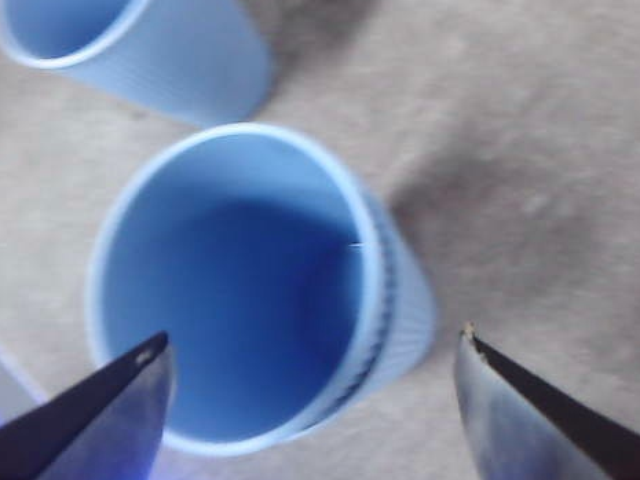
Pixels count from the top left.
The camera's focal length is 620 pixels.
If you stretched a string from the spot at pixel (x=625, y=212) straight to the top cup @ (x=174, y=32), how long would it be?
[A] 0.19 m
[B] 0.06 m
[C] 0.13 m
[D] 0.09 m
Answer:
A
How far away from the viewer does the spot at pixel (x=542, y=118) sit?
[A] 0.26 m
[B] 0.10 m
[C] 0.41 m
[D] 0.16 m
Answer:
A
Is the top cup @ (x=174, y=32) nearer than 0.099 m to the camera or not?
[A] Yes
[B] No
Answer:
B
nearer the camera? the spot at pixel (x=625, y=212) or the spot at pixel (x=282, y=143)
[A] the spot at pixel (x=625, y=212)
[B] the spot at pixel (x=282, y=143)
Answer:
B
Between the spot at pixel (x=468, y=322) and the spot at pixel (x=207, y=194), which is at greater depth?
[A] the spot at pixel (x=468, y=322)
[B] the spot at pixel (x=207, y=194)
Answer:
A
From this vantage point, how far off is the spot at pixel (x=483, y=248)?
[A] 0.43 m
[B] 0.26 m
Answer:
B
